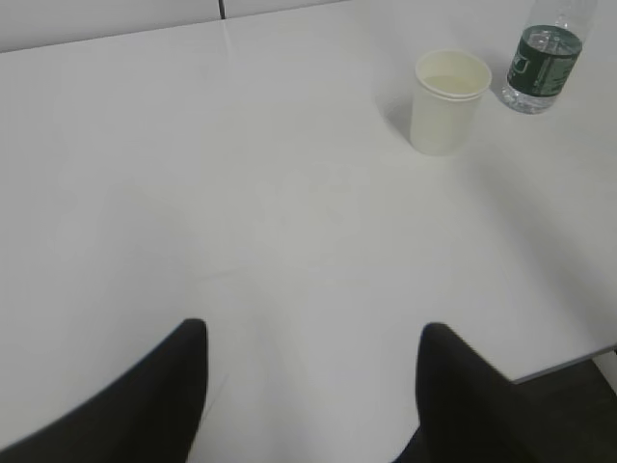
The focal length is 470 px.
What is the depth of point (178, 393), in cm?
9.0
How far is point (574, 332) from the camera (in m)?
0.36
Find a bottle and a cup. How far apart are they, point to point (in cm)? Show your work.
Bottle: at (545, 60), depth ≈ 48.4 cm
Cup: at (448, 101), depth ≈ 43.3 cm
Difference across the image ≈ 12.4 cm
Depth difference = 48.4 − 43.3 = 5.1 cm
Total distance = √(difference across the image² + depth difference²) = √(12.4² + 5.1²) = 13.4 cm
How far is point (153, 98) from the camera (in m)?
0.55
